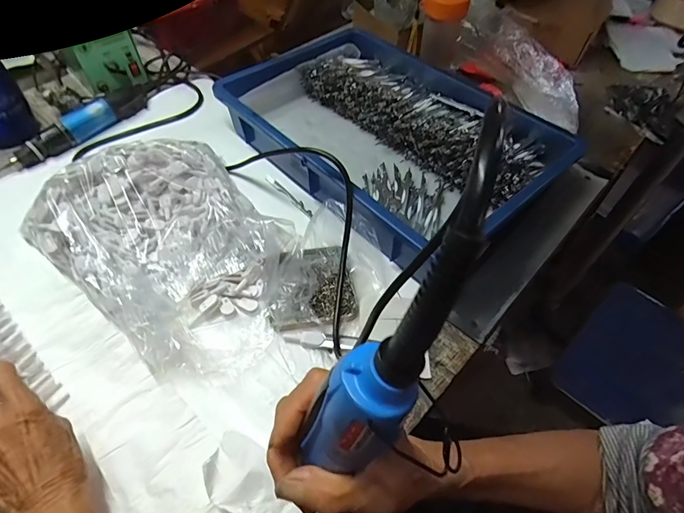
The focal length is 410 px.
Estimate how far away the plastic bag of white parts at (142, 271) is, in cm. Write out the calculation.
Opposite edges: (76, 160), (256, 348)
Actual size: about 28.8 cm
Size in the image = sqrt((256 - 76)^2 + (348 - 160)^2) = 260 px
Depth = focal length * actual size / size in the image = 410 * 28.8 / 260 = 45.4 cm
